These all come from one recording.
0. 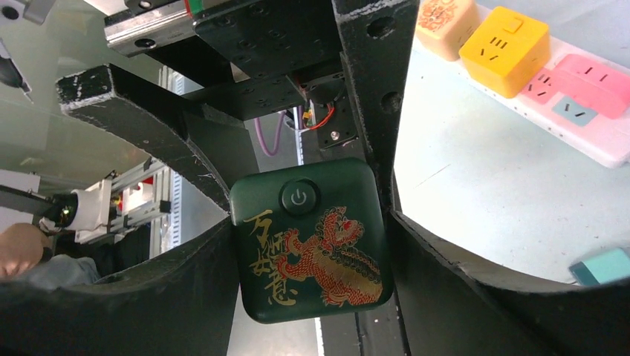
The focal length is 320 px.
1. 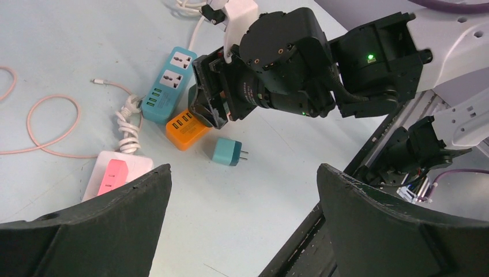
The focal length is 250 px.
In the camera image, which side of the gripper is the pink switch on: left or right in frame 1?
Left.

